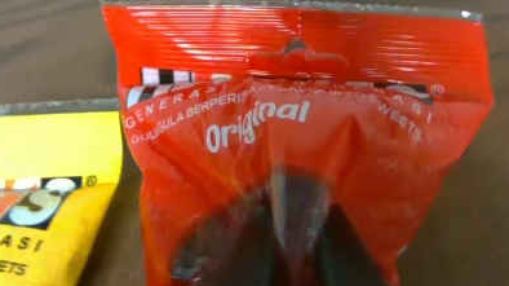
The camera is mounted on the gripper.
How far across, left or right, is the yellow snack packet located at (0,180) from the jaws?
left: 9.1 cm
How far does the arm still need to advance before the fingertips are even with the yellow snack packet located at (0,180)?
~3.4 cm
